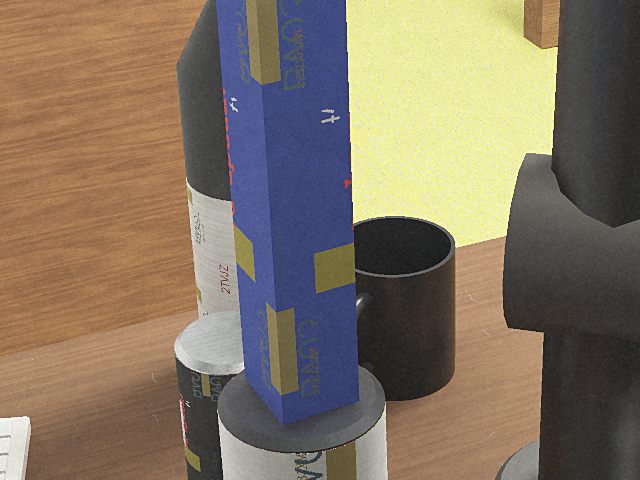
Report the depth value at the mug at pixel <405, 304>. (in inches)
39.7 in
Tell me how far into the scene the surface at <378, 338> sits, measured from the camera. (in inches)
40.3 in
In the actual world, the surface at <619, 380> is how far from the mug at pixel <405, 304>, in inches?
8.7 in
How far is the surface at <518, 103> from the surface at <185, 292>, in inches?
48.2 in
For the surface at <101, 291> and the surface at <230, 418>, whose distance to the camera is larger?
the surface at <101, 291>
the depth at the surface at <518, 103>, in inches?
135.7 in
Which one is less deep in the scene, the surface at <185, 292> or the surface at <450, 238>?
the surface at <450, 238>
